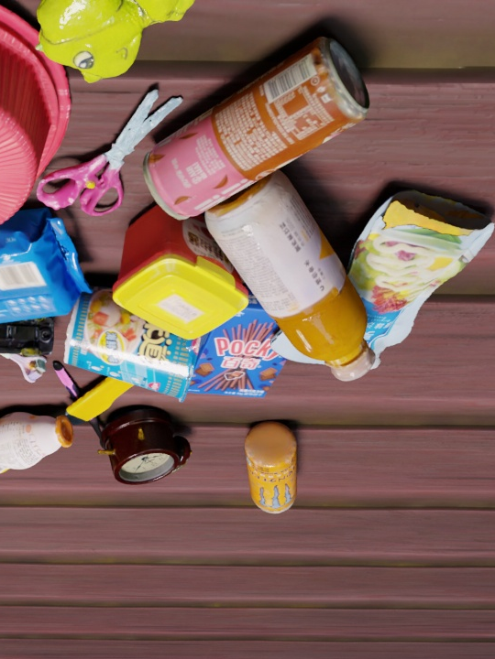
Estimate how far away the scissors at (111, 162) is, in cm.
60.6
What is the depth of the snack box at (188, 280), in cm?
65.7
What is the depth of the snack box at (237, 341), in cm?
79.8
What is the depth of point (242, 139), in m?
0.526
